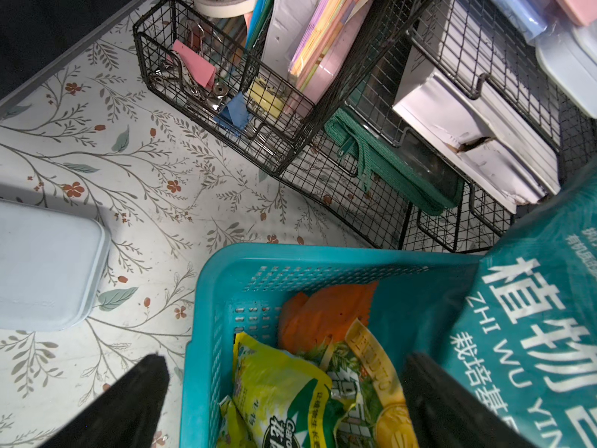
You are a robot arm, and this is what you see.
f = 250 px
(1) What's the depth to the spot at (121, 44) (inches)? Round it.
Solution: It's roughly 11 in from the lens.
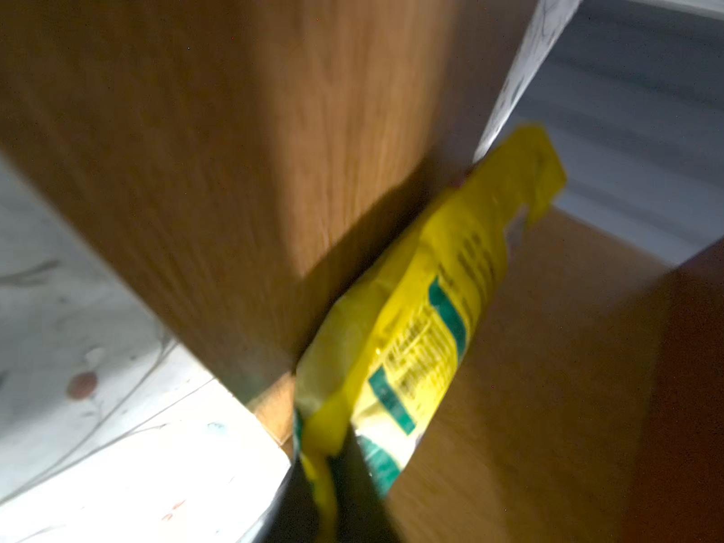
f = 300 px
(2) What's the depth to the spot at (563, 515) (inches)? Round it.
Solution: It's roughly 6 in from the lens.
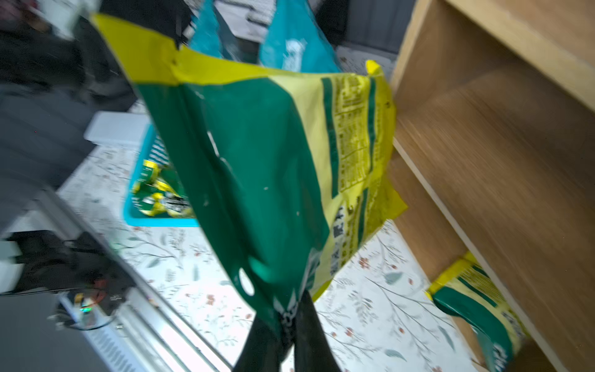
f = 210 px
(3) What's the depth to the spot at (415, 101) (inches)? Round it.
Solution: It's roughly 10 in from the lens.
